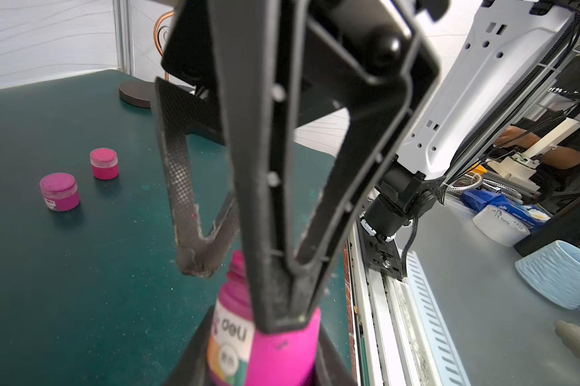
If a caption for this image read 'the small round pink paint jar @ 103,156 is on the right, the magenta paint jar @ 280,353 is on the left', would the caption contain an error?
yes
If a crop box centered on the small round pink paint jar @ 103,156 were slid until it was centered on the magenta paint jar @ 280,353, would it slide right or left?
right
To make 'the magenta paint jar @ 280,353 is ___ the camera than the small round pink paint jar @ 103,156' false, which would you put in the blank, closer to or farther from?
farther from
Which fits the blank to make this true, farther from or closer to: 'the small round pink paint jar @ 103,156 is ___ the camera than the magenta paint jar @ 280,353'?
farther from
